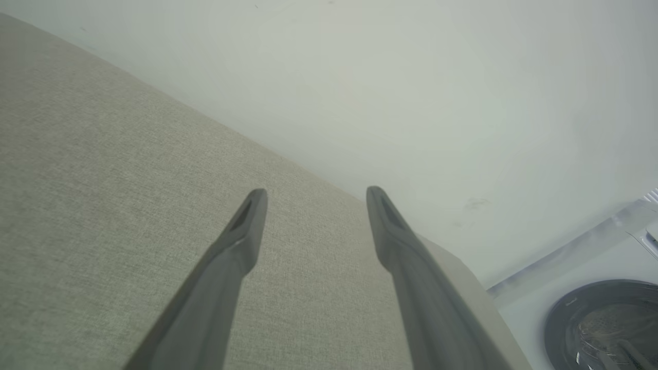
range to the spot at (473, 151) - 27.8 in
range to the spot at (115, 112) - 10.8 in
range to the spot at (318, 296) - 10.3 in
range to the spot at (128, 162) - 9.3 in
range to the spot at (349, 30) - 20.3 in
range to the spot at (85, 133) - 9.0 in
